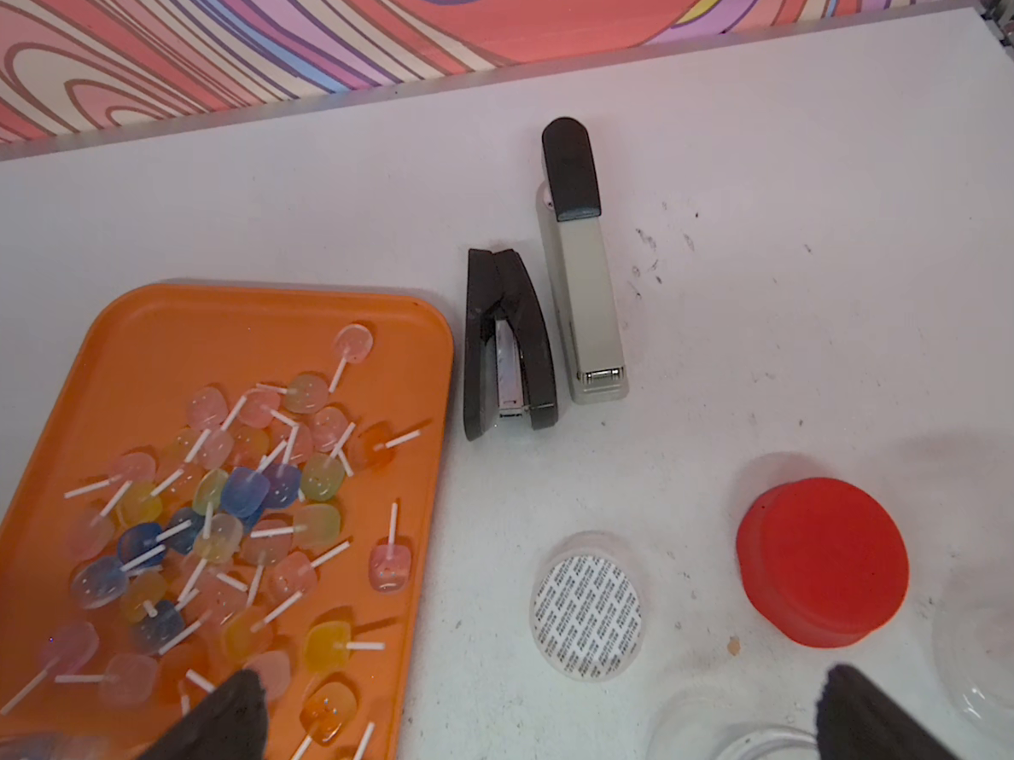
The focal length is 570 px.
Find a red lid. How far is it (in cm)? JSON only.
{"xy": [824, 564], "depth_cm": 25.7}
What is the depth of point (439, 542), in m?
0.297
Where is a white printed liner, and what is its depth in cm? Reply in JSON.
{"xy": [585, 603], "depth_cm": 28.1}
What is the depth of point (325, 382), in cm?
33.2
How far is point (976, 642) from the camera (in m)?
0.268
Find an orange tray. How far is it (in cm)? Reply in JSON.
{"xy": [155, 340], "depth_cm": 34.8}
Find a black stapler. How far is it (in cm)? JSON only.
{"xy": [507, 347], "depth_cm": 31.6}
